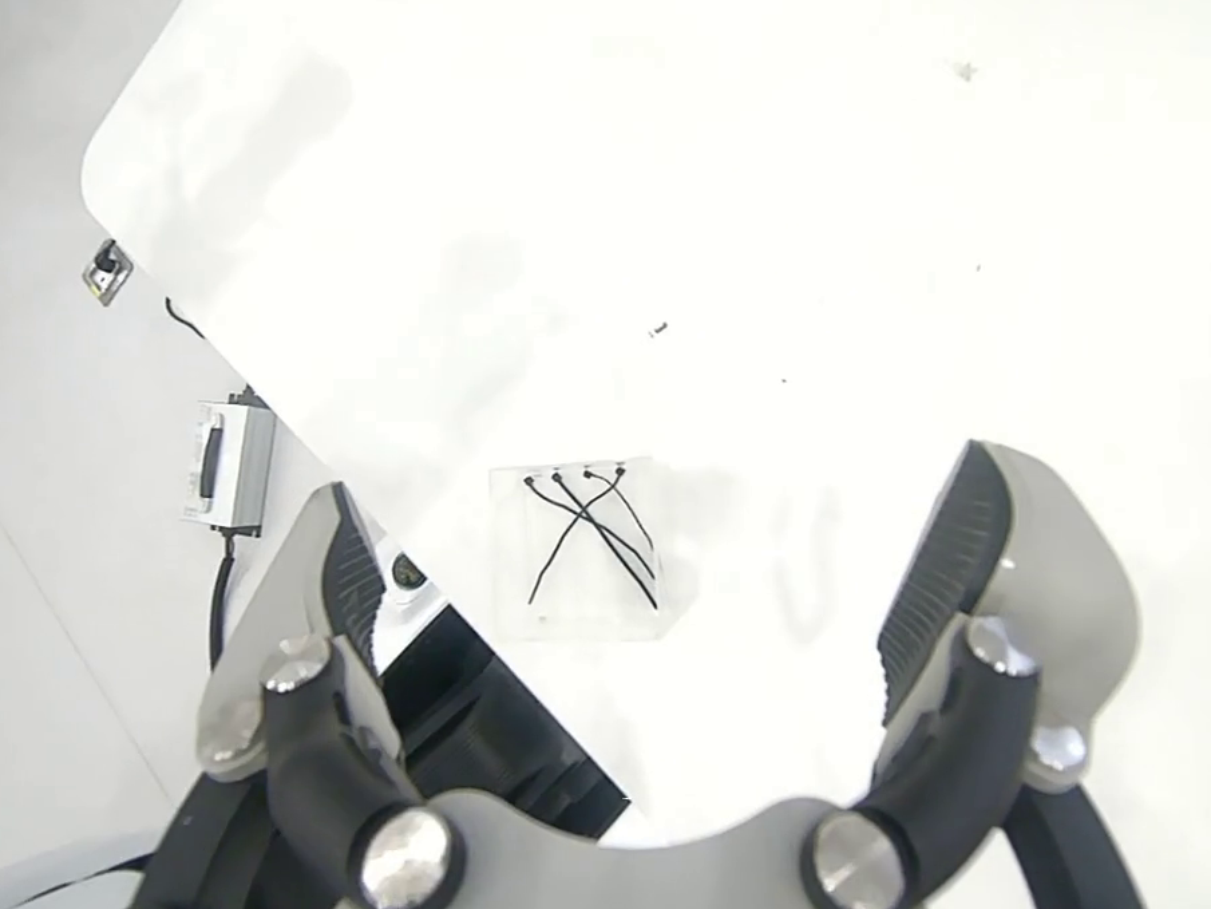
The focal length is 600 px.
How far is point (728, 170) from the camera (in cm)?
34.6
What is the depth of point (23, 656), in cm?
135.8
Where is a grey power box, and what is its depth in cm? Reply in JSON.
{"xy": [225, 461], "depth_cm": 118.7}
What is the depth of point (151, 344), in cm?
135.8
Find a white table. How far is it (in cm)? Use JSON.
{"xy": [806, 114], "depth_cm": 33.5}
